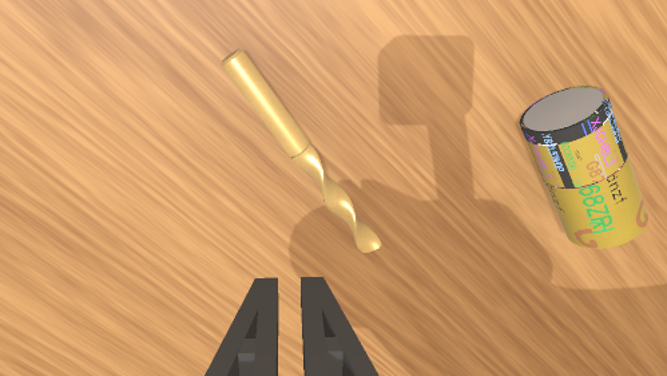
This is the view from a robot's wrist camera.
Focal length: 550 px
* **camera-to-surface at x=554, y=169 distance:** 0.225 metres
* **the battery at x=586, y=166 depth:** 0.219 metres
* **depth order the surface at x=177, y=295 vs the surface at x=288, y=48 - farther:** the surface at x=177, y=295
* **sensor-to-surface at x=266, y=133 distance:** 0.228 metres
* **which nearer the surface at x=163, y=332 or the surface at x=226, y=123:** the surface at x=226, y=123
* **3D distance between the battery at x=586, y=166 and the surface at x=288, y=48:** 0.124 metres
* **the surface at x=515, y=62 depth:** 0.231 metres
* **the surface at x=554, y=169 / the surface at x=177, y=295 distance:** 0.174 metres
